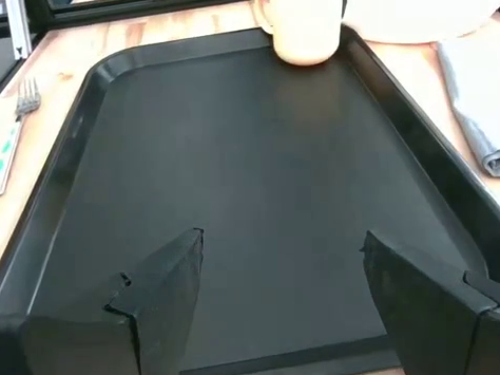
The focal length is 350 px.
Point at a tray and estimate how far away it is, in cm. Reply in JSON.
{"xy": [247, 147], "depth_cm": 33.9}
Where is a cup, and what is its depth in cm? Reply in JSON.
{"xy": [301, 21], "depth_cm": 40.4}
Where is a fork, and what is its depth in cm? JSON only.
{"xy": [30, 94], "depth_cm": 46.0}
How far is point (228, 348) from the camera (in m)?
0.206
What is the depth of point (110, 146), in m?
0.363
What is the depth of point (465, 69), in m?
0.375
